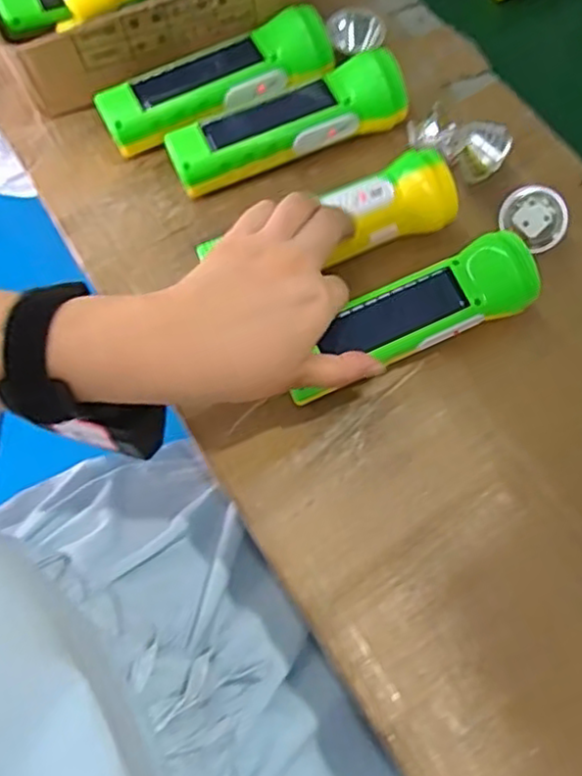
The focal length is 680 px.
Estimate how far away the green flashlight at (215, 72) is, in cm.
47.8
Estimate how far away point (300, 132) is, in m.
0.45
